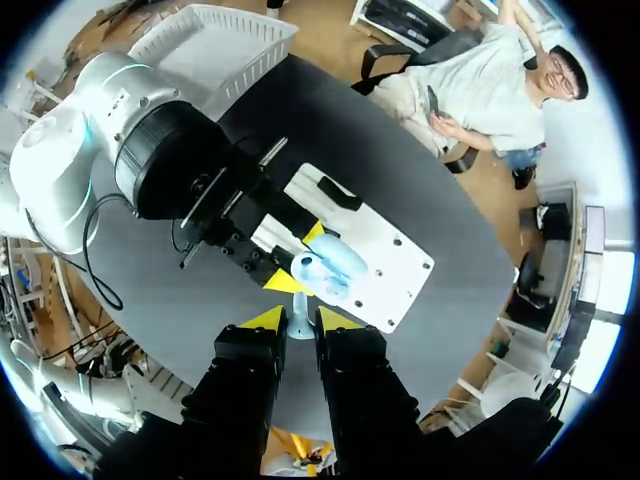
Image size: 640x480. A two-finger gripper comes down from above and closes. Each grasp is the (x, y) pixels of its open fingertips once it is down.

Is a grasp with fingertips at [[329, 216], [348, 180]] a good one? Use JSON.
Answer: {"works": true}

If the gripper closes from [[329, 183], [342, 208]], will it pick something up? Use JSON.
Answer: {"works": false, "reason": "too_narrow"}

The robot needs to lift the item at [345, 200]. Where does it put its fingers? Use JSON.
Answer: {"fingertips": [[328, 207], [343, 185]]}

